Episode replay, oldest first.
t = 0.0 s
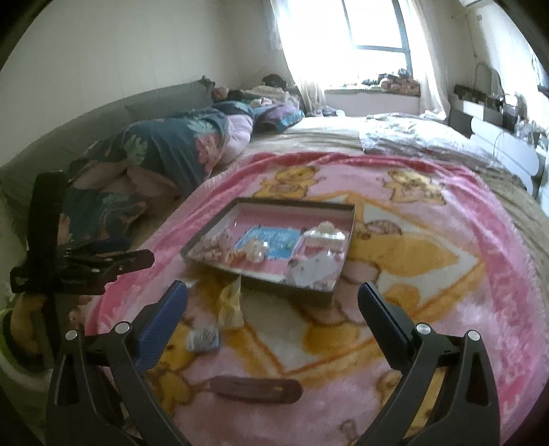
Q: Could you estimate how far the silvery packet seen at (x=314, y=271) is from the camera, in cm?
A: 29.8 cm
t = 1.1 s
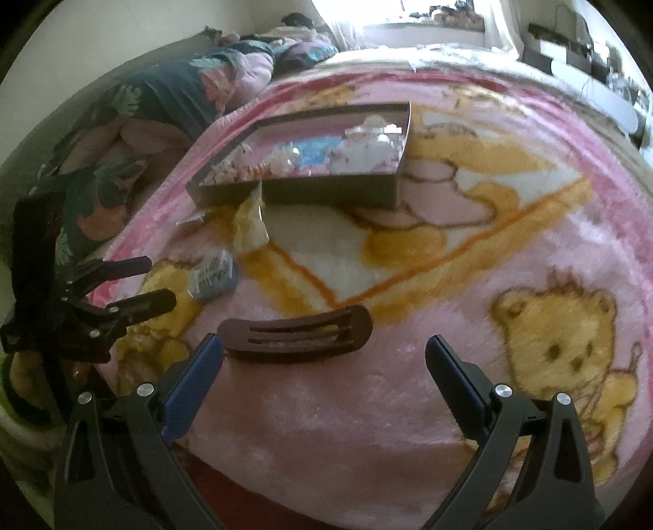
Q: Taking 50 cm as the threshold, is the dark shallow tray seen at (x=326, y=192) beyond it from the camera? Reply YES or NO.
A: NO
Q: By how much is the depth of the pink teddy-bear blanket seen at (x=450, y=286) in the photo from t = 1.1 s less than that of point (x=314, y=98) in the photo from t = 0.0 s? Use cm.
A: 215.0 cm
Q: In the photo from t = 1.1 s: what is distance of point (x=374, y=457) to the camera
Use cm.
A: 11.6 cm
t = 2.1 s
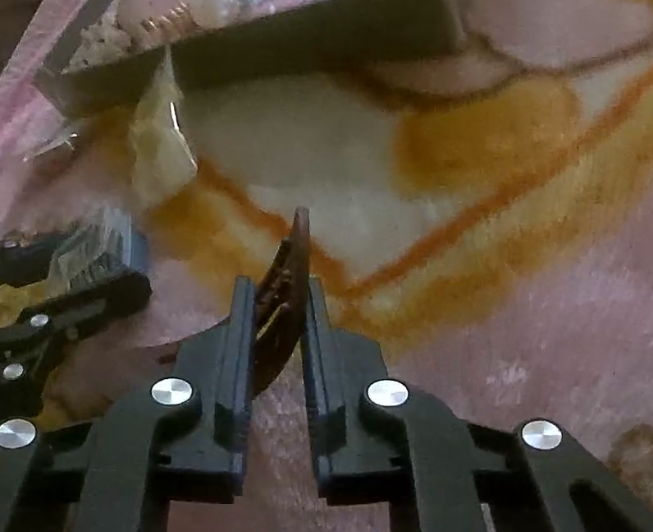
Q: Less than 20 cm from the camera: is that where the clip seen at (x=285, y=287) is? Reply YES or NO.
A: YES
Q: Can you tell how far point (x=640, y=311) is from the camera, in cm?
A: 12.4 cm
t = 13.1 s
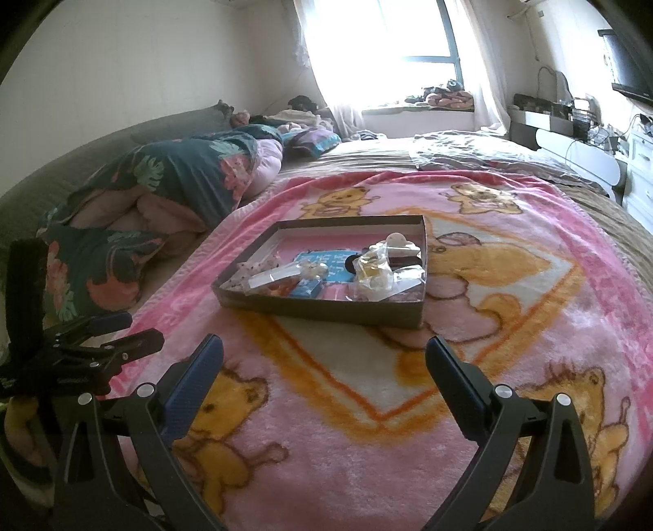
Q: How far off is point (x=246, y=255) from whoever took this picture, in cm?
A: 43.8 cm
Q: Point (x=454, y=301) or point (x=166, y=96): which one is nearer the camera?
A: point (x=454, y=301)
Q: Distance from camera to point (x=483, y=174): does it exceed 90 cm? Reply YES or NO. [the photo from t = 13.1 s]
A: NO
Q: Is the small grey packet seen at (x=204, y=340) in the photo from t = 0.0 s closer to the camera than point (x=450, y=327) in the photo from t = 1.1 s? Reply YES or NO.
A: NO
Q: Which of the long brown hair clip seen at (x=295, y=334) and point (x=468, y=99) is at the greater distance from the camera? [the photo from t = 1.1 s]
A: point (x=468, y=99)
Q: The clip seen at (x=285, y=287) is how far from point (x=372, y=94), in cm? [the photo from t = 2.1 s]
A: 12.3 cm
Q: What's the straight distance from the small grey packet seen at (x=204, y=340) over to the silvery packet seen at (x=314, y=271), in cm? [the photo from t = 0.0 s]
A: 18.4 cm
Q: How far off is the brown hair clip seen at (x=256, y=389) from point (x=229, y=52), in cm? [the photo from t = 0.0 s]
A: 334.0 cm
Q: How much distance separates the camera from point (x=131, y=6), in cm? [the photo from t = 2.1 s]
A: 29.4 cm
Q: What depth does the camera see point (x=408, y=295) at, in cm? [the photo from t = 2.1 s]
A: 15.8 cm
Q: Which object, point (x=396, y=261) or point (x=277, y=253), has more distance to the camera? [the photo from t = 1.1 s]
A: point (x=277, y=253)
